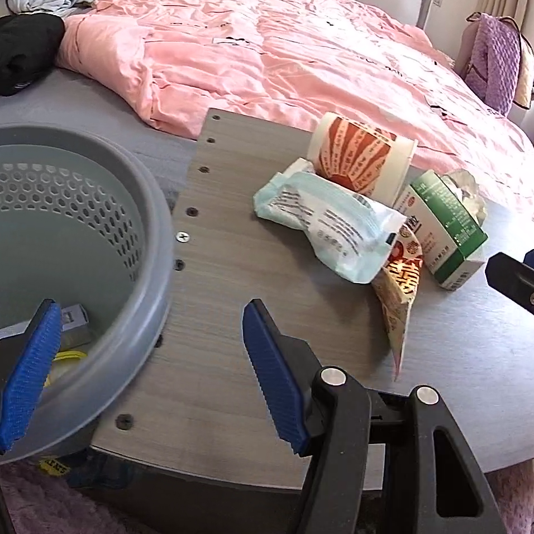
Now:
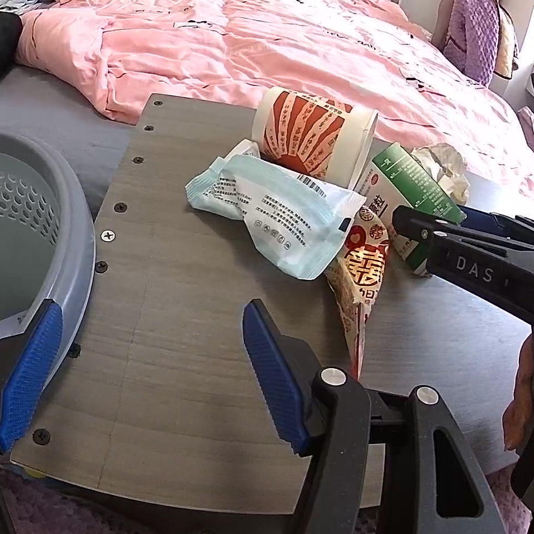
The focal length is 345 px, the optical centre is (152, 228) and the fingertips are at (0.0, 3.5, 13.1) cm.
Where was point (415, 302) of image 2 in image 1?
[441, 311]
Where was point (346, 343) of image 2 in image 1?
[389, 342]
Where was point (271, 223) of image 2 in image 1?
[331, 234]
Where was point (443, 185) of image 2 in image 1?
[469, 209]
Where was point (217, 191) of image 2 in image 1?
[279, 203]
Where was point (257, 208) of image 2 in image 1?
[319, 219]
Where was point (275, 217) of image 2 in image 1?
[334, 228]
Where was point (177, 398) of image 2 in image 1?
[250, 386]
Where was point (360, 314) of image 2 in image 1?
[402, 317]
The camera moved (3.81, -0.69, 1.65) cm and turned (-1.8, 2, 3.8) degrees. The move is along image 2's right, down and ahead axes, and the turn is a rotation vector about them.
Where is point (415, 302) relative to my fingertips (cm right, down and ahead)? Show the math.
Same point in image 1: (441, 311)
Lens distortion: too large to triangulate
Estimated depth ~ 17.2 cm
Right of the camera ~ 17.1 cm
Down from the camera ~ 4.8 cm
Offset = (right, down, depth) - fingertips = (17.1, 4.8, 17.2) - (0.0, 3.5, 13.1) = (17.1, 1.3, 4.1) cm
Would closing now pinch that exact spot? no
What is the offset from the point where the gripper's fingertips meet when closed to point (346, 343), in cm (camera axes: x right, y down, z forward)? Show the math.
Same point in image 1: (389, 342)
Lens distortion: too large to triangulate
Estimated depth ~ 14.8 cm
Right of the camera ~ 9.9 cm
Down from the camera ~ 5.8 cm
Offset = (right, down, depth) - fingertips = (9.9, 5.8, 14.8) - (0.0, 3.5, 13.1) = (9.9, 2.3, 1.7) cm
Would closing now pinch that exact spot? no
